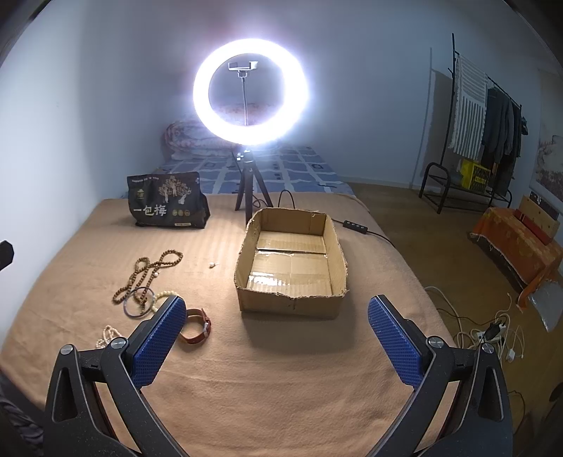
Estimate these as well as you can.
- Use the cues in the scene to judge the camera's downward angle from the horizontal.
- 32 deg
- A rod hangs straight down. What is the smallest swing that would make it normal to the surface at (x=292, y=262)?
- 1 deg
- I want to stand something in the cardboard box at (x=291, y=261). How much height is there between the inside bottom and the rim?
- 2.3in
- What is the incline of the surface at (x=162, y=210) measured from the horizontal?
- 71 deg
